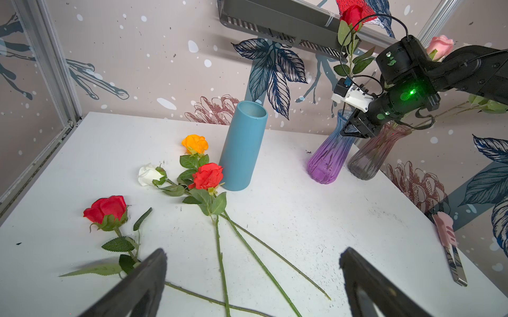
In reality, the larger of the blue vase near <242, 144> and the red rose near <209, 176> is the blue vase.
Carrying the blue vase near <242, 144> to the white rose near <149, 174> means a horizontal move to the left in the frame.
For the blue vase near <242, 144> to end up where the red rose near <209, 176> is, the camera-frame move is 3.0 in to the left, 2.7 in down and 0.3 in forward.
